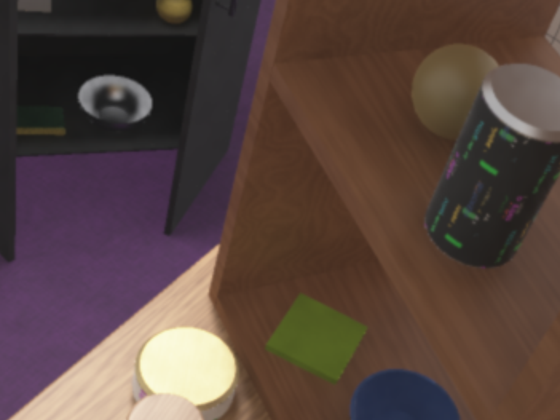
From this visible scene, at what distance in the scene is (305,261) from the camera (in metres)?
0.958

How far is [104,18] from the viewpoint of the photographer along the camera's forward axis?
84.21 inches

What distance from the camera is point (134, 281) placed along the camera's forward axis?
2115 millimetres

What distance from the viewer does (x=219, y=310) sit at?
0.945 metres

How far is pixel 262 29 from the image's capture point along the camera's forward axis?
9.084 ft

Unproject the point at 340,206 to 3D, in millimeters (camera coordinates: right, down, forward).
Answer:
(54, -3, 916)

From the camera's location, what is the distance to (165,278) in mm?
2135

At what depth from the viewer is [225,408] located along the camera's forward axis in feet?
2.842

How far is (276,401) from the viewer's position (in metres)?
0.877

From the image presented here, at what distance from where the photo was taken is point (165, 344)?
2.865 feet

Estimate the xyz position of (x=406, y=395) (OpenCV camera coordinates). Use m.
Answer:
(0.110, 0.163, 0.889)
